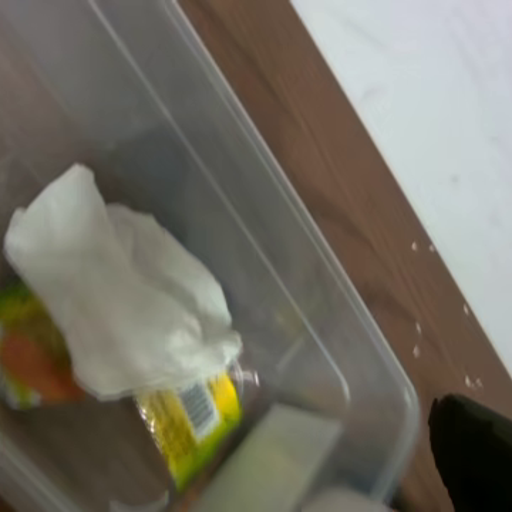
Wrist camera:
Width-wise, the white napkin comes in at 67 mm.
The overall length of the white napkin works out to 109 mm.
